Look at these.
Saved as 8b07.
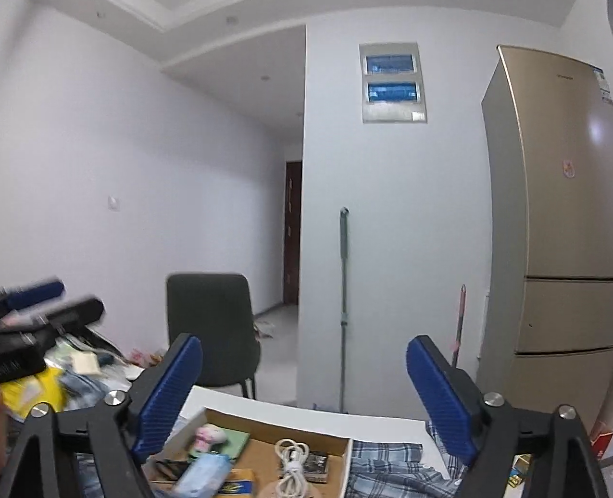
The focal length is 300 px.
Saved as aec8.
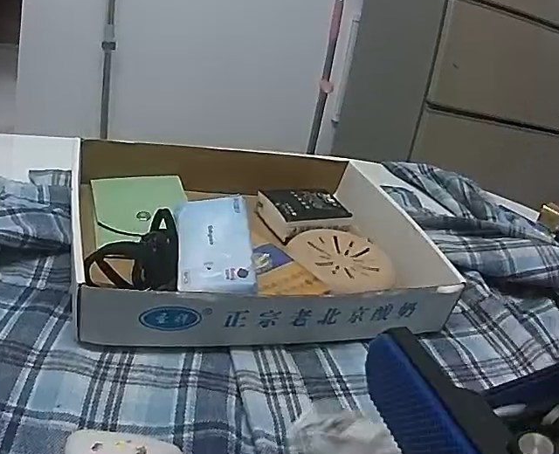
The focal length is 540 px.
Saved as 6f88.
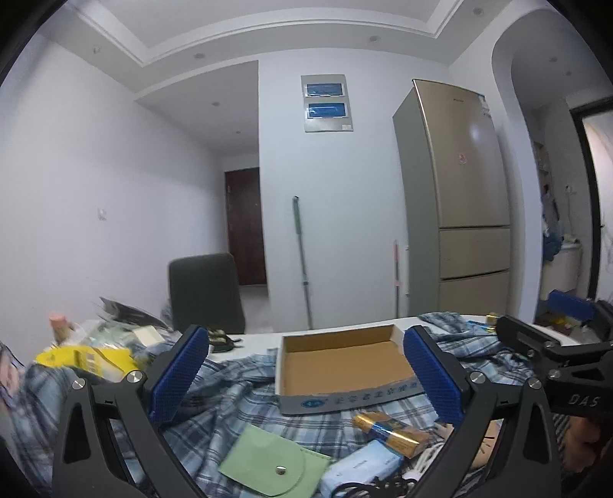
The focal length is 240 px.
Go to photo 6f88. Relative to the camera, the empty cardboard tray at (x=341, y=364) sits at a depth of 0.399 m.
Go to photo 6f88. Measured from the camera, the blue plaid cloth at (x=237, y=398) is 0.281 m away.
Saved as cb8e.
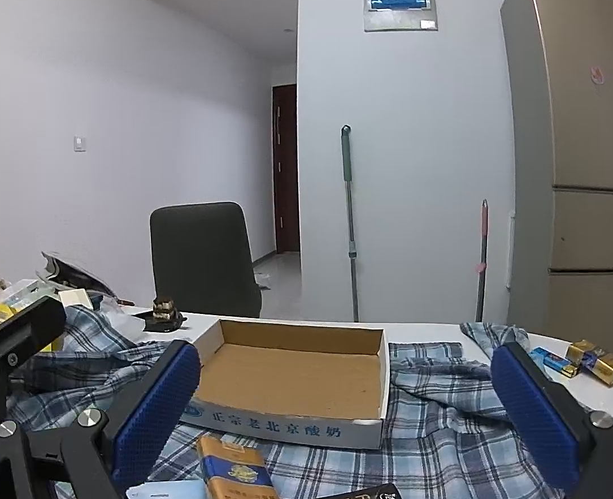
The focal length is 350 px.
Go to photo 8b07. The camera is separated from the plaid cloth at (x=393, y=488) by 0.268 m.
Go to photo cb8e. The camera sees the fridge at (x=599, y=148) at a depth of 0.708 m.
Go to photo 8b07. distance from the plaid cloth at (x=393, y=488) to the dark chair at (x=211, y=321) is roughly 1.007 m
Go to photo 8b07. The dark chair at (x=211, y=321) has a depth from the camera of 1.142 m.
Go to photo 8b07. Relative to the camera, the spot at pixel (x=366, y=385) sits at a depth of 1.393 m.
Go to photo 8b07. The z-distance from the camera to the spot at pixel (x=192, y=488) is 0.229 m.
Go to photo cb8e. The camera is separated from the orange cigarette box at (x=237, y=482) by 0.209 m.
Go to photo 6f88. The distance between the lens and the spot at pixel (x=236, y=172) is 4.014 m.
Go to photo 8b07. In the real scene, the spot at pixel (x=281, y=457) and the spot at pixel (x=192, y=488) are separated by 0.132 m, point to point.
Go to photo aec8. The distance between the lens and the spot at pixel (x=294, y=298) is 0.283 m.
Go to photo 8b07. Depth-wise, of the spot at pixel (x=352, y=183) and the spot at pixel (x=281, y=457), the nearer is the spot at pixel (x=281, y=457).
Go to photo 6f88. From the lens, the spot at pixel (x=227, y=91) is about 1.813 m away.
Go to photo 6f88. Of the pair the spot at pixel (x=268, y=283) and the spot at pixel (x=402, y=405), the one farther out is the spot at pixel (x=268, y=283).
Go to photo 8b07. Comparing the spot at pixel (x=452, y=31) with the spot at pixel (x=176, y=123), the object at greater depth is the spot at pixel (x=176, y=123).
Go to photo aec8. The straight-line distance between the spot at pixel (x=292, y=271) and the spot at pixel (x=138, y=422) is 0.140 m.
